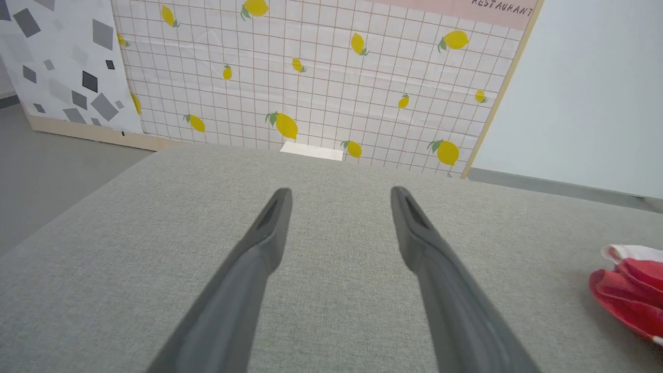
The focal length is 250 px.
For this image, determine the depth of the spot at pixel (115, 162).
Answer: 98.0 centimeters.
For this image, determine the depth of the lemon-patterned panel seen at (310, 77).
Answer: 83.2 centimeters.
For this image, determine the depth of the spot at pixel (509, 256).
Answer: 27.5 centimeters.
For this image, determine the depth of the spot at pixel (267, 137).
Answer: 96.5 centimeters.
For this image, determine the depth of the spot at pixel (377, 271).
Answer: 24.1 centimeters.
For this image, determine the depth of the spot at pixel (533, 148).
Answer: 103.8 centimeters.
